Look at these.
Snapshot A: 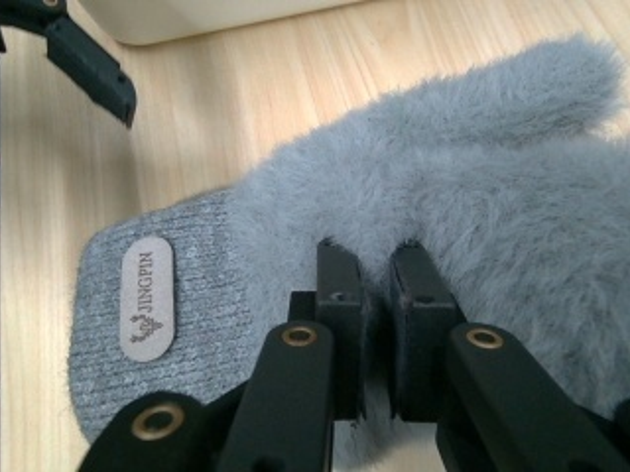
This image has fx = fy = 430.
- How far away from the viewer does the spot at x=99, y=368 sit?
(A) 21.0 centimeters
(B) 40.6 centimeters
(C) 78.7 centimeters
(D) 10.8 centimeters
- A
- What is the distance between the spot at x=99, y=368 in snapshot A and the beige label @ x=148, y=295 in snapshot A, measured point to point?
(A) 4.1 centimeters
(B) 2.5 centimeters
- A
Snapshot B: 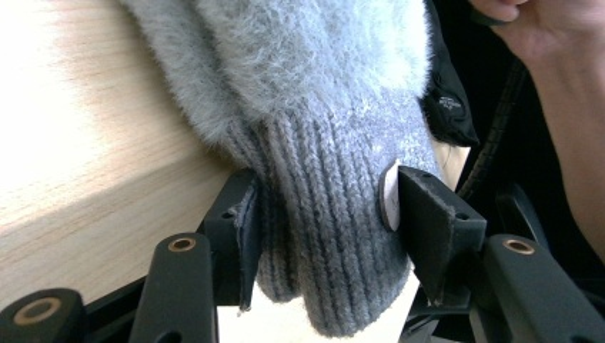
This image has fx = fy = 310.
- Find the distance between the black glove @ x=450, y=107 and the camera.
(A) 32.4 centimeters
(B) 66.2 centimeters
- A
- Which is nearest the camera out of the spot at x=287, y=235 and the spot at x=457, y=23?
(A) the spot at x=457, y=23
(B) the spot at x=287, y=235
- B
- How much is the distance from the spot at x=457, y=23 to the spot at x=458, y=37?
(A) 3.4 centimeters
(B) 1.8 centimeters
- B
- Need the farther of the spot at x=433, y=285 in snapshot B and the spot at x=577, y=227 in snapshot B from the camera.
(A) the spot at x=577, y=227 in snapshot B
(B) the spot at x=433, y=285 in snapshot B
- A
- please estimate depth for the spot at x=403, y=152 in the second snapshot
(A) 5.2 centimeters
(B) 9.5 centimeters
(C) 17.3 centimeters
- B
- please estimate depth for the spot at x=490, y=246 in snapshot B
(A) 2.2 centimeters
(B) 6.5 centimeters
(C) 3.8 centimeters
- B
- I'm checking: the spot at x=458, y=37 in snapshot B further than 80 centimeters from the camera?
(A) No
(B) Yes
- A
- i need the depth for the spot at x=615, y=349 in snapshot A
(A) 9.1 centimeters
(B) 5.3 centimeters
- A
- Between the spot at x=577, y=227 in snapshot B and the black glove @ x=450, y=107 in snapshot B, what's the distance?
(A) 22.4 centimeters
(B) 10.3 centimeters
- A
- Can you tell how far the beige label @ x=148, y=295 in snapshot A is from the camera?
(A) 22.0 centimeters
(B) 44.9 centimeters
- A
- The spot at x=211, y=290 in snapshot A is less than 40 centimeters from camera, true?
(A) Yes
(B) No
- A
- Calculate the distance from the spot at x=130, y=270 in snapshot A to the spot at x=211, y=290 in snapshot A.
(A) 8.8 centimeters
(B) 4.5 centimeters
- B
